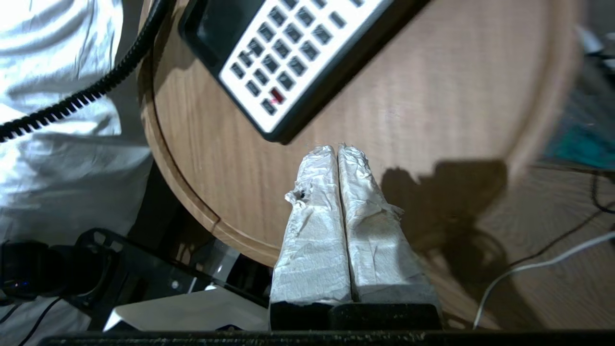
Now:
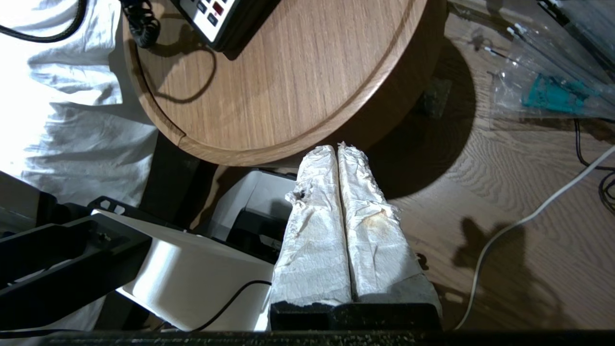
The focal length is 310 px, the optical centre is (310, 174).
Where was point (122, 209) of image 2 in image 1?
[119, 246]
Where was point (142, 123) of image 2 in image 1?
[139, 147]
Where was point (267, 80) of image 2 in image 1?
hidden
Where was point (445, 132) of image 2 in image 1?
hidden
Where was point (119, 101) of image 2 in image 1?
[117, 131]
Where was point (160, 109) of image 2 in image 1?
[186, 182]
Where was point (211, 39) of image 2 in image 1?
[266, 128]
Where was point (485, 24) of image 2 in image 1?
hidden
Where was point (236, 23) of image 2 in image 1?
[299, 114]
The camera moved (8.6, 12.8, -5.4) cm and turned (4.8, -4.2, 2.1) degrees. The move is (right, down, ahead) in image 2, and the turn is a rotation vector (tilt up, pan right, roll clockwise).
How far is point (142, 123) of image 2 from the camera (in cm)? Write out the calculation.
Same point in image 1: (139, 147)
Lens distortion: small
With the camera's turn undone = (139, 147) rotated by (-4.8, 4.2, -2.1) degrees = (168, 179)
Parallax in y = 179 - 123 = 56 px
Pixels from centre = 179 - 174 = 5 px
Depth = (focal length * move down - pixels from centre * move ahead) / parallax = (310 * 12.8 - 5 * (-5.4)) / 56 = (3968 - (-27)) / 56 = 3995 / 56 = 71.3 cm
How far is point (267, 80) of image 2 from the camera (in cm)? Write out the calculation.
Same point in image 1: hidden, so can't triangulate
Depth ≈ 33.5 cm
